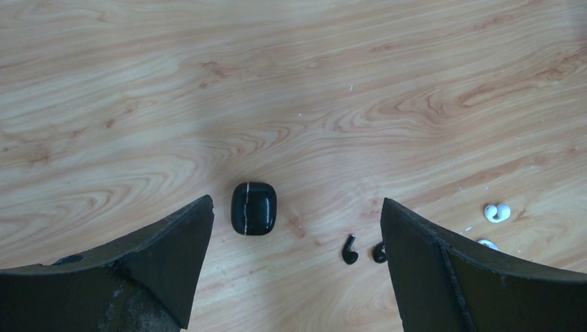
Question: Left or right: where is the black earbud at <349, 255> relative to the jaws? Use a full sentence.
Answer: Relative to my fingers, the black earbud at <349, 255> is on my right.

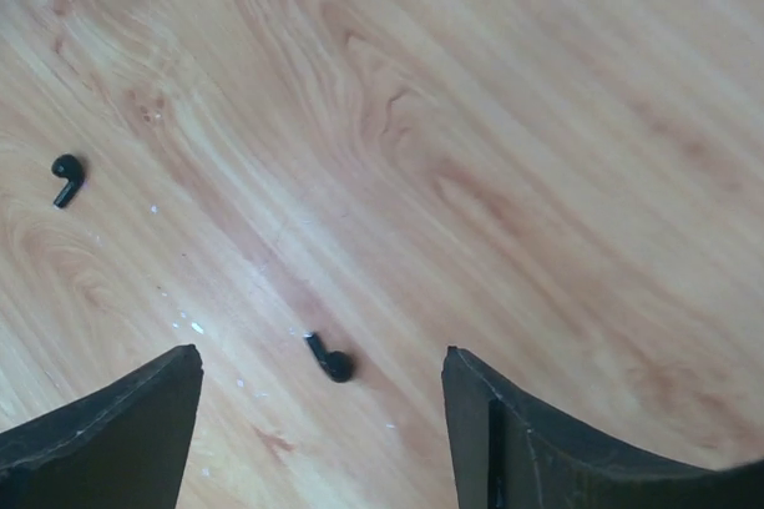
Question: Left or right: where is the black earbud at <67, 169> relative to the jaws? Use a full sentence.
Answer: Relative to my fingers, the black earbud at <67, 169> is on my left.

